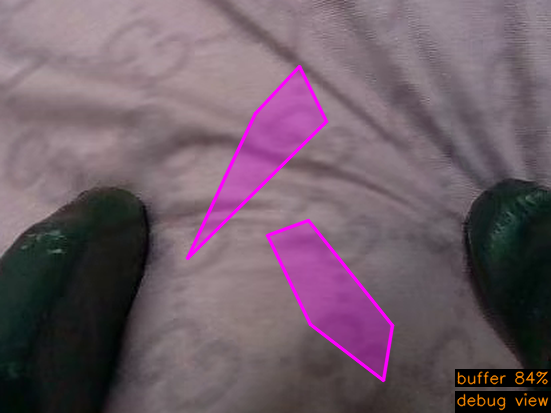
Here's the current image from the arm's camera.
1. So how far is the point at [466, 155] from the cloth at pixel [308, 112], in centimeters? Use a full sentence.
In the real scene, the point at [466, 155] and the cloth at pixel [308, 112] are separated by 3.0 cm, point to point.
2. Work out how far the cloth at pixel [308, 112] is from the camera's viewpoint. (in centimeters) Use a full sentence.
From the lens, the cloth at pixel [308, 112] is about 10.2 cm away.
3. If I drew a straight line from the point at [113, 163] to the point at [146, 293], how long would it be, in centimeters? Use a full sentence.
distance from the point at [113, 163] to the point at [146, 293] is roughly 2.6 cm
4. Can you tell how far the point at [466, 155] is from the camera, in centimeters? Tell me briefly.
The point at [466, 155] is at a depth of 9.9 cm.
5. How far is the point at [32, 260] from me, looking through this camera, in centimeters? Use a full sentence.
The picture puts the point at [32, 260] at a depth of 6.9 cm.
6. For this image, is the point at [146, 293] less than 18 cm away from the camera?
yes
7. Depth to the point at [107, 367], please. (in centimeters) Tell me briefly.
The scene depth at the point at [107, 367] is 8.2 cm.
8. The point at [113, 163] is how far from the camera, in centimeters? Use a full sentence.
The picture puts the point at [113, 163] at a depth of 10.3 cm.
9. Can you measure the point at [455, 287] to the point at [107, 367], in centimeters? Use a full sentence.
The distance separating the point at [455, 287] and the point at [107, 367] is roughly 5.8 cm.
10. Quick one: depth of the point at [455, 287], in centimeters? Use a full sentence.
The picture puts the point at [455, 287] at a depth of 9.3 cm.
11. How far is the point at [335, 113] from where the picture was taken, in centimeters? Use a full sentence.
From the lens, the point at [335, 113] is about 10.2 cm away.
